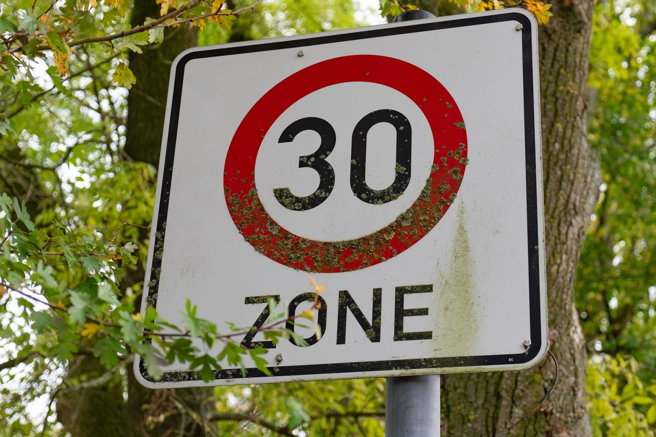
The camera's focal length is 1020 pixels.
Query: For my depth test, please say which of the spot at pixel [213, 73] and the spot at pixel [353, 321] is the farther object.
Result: The spot at pixel [213, 73] is the more distant one.
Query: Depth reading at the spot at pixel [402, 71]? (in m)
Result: 1.63 m from the camera.
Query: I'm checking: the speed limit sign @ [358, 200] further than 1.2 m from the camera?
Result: Yes
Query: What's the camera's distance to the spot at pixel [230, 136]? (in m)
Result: The depth is 1.65 m.
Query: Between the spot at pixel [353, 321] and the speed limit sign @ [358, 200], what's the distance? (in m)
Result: They're about 0.19 m apart.
